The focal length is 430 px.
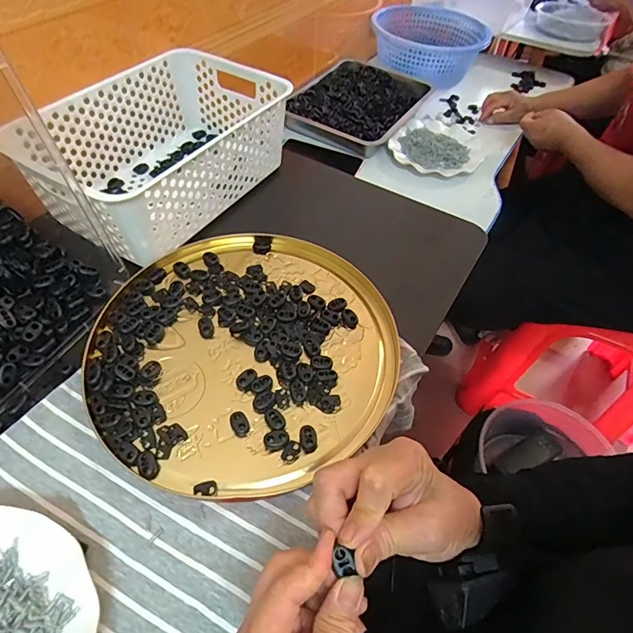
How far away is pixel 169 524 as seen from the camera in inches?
13.07

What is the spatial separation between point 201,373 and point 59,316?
6.16 inches

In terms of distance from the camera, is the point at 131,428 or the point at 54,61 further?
the point at 54,61

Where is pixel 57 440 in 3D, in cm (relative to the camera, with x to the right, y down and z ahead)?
(-22.3, 10.7, 36.9)

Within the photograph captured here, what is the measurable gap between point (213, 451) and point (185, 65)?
21.75 inches

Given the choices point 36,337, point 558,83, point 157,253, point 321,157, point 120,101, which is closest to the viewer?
point 36,337

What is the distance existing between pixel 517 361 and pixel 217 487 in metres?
0.912

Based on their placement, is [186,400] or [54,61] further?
[54,61]

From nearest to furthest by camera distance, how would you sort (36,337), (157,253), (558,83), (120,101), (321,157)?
(36,337)
(157,253)
(120,101)
(321,157)
(558,83)

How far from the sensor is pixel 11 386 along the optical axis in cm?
38.9

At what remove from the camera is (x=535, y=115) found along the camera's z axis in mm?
817

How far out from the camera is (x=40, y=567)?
0.299 metres

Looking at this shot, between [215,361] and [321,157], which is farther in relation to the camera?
[321,157]

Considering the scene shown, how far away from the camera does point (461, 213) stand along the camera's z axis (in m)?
0.835

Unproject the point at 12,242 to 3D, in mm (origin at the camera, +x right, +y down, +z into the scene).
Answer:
(-308, -75, 435)

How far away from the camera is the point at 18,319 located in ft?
1.331

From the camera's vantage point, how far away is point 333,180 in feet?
2.082

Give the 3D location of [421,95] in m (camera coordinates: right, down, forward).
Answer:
(0.237, -0.500, 0.968)

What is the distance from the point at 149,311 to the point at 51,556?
0.228 m

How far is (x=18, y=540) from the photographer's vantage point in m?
0.306

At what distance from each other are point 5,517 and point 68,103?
45.8 centimetres

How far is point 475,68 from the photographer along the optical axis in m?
1.074

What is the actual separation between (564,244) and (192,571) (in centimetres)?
78.8
